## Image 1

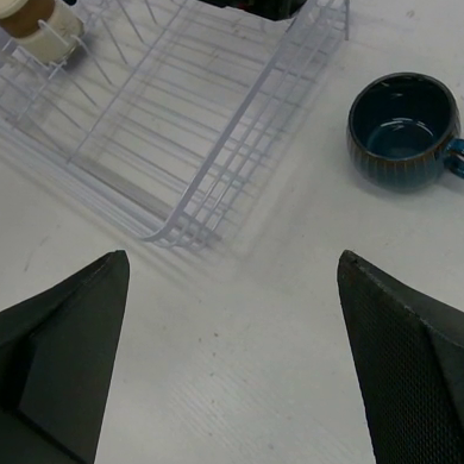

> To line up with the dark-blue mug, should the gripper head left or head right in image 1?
right
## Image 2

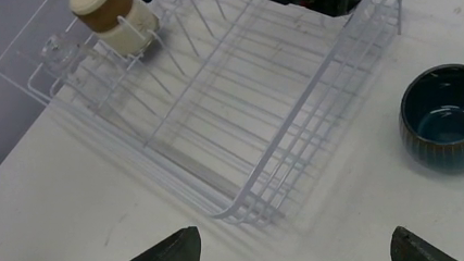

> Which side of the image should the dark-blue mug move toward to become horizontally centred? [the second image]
left
